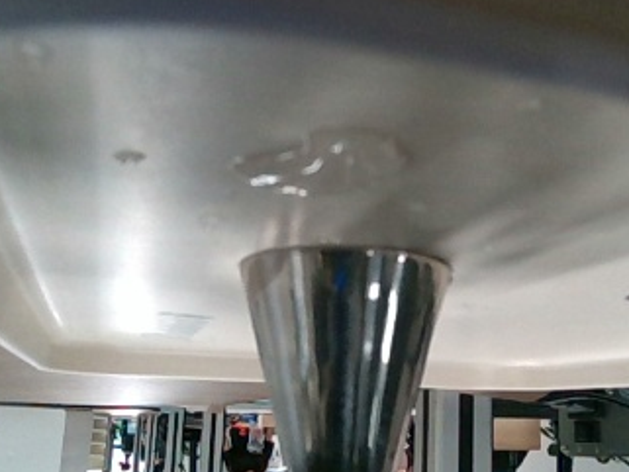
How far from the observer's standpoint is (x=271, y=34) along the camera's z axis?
0.191 feet

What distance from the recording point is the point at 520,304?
18.1 centimetres

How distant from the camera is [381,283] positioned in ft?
0.424

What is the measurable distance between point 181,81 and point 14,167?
0.034 m

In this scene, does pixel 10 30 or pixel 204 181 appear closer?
pixel 10 30

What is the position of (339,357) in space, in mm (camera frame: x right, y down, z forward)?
(5, 21, 131)

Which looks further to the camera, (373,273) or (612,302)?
(612,302)

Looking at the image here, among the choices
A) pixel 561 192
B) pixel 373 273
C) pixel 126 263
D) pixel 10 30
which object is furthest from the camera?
pixel 126 263

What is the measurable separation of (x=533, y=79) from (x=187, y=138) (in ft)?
0.125

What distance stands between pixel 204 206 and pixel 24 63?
43 mm

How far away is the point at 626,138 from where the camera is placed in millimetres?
72

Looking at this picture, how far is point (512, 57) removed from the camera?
0.191 ft

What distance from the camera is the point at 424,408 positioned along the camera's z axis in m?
0.483

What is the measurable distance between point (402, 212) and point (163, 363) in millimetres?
232

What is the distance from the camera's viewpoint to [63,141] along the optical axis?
0.276ft

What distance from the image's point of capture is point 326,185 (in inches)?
3.72

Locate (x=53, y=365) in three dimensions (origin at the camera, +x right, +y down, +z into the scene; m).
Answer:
(-0.098, 0.049, 0.296)

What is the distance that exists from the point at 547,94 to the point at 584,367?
26.7 centimetres

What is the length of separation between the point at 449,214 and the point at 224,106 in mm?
42

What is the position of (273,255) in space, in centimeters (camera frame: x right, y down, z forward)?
(-0.7, 0.3, 13.3)

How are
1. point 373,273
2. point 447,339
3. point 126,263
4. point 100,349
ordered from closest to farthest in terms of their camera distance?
point 373,273
point 126,263
point 447,339
point 100,349

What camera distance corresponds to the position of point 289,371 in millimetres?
135

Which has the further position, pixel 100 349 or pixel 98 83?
pixel 100 349
